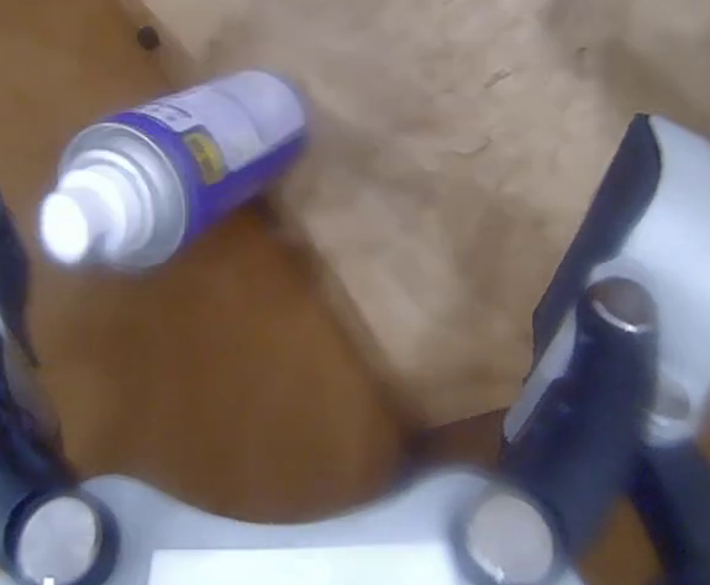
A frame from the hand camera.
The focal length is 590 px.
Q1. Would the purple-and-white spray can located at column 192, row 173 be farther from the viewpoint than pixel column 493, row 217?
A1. No

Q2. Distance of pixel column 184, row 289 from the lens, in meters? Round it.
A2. About 0.20 meters

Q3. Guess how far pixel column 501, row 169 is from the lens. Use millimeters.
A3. About 216 millimeters

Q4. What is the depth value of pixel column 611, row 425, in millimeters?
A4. About 72 millimeters

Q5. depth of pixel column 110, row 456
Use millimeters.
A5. About 165 millimeters

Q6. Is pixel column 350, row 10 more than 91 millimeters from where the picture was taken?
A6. Yes

